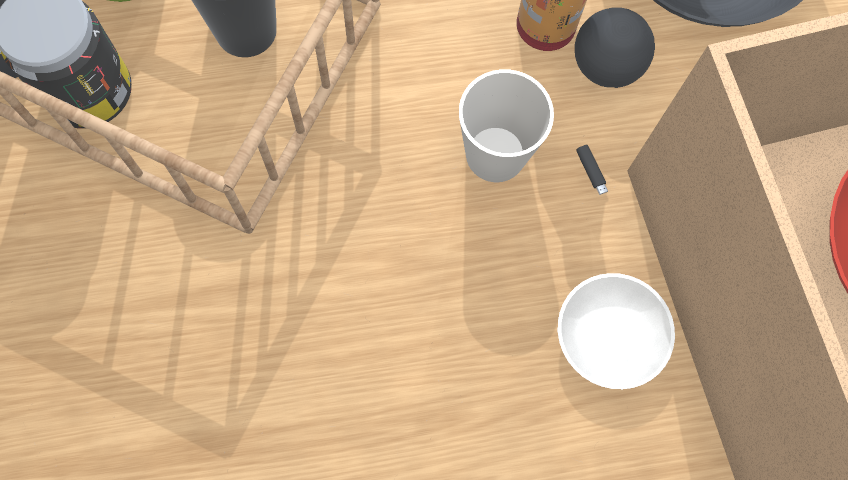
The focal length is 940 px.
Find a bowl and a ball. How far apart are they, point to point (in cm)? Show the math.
Bowl: at (616, 331), depth ≈ 75.2 cm
Ball: at (614, 47), depth ≈ 76.0 cm
Offset in the image plane ≈ 23.0 cm
Depth offset = 76.0 - 75.2 = 0.8 cm
Distance = sqrt(offset in the image plane^2 + depth offset^2) = sqrt(23.0^2 + 0.8^2) = 23.0 cm
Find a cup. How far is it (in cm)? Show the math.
Location: (503, 122)
Edges: (467, 162), (533, 78)
Size in pixels = sqrt((533 - 467)^2 + (162 - 78)^2) = 107 px
Real size ≈ 8.6 cm
Depth = focal length * real size / size in pixels = 940 * 8.6 / 107 = 75.6 cm
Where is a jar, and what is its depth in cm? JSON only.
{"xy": [65, 55], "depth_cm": 69.0}
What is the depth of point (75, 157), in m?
0.789
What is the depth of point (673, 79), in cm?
82.2
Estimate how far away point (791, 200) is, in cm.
78.9
